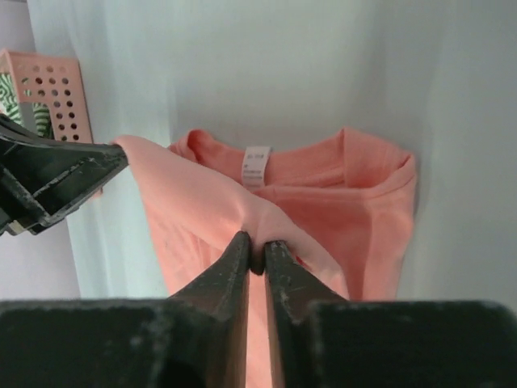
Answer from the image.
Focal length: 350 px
What should the robot do to move the pink shirt near (330, 205) to where the striped garment near (43, 124) is? Give the distances along the camera's left/right, up/down and forward/back.
A) 31.3 cm to the right; 9.5 cm down; 24.0 cm forward
B) 31.3 cm to the left; 9.5 cm up; 24.0 cm forward
C) 31.3 cm to the right; 9.5 cm up; 24.0 cm forward
D) 31.3 cm to the left; 9.5 cm down; 24.0 cm forward
Answer: B
Are the fingers to the left of the pink basket near (50, 73)?
A) No
B) Yes
Answer: A
To bring the pink basket near (50, 73) over to the pink shirt near (330, 205), does the robot need to move it down or up in the image?
A) down
B) up
Answer: A
does moving the pink basket near (50, 73) to the pink shirt near (330, 205) mean bringing it closer to the camera or farther from the camera?
A) farther
B) closer
Answer: B
